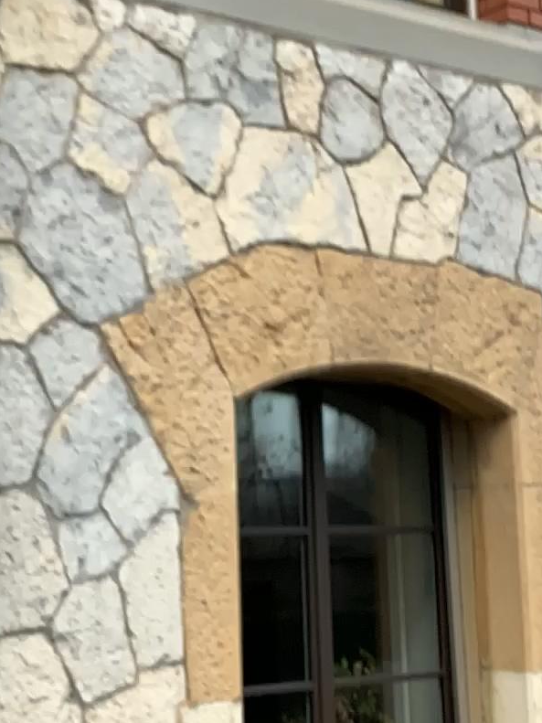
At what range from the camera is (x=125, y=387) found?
15.0 ft

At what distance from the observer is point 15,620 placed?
424 centimetres

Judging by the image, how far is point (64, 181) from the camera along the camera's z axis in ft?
14.8

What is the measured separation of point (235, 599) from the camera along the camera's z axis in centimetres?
490

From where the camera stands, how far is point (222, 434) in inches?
187

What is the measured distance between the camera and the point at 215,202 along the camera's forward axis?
486 centimetres

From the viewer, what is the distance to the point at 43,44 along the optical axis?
4.53 m

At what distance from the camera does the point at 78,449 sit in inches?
175
